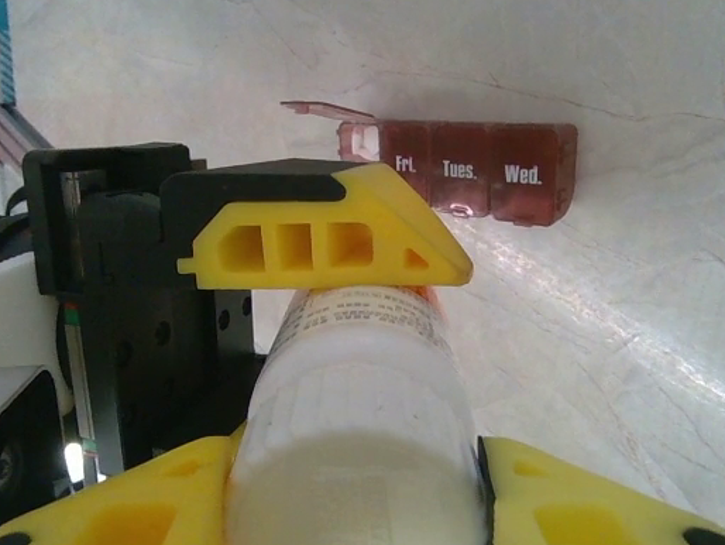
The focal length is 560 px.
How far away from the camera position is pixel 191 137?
39.8 cm

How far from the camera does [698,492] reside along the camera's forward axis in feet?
0.78

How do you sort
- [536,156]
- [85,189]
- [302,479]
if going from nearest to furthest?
1. [302,479]
2. [85,189]
3. [536,156]

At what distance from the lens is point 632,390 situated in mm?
242

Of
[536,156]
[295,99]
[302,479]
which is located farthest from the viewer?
[295,99]

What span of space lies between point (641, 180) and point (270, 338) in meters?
0.28

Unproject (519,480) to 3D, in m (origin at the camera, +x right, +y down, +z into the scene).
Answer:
(0.021, 0.028, 0.076)

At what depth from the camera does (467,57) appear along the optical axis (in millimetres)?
244

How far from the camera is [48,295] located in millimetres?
129

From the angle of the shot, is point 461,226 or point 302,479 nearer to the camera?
point 302,479

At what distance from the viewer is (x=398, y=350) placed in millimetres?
98

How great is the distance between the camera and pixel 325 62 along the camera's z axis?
29.6cm

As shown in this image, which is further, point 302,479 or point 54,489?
point 54,489

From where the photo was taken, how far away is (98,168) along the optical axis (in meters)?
0.13

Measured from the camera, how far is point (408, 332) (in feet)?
0.34

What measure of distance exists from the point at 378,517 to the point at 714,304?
18.6 centimetres

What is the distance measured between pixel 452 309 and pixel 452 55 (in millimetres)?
125

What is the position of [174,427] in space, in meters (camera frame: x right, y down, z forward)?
(-0.052, 0.042, 0.151)

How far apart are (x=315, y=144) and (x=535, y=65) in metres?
0.14

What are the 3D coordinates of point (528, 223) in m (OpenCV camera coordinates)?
(0.067, -0.020, 0.228)

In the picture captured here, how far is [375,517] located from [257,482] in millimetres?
17

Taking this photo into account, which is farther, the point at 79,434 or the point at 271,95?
the point at 271,95

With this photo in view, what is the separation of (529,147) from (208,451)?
0.17 meters
